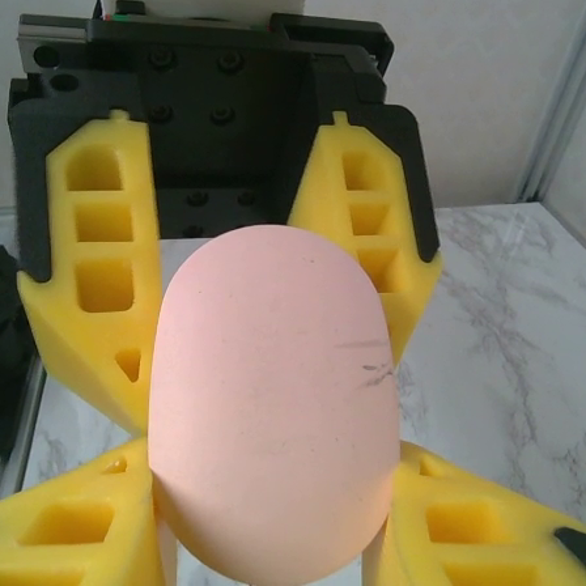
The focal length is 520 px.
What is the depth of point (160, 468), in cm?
7.9
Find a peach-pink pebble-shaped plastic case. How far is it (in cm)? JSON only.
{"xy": [274, 425], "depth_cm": 7.9}
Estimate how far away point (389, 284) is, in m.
0.12
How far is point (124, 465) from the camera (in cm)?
8.3
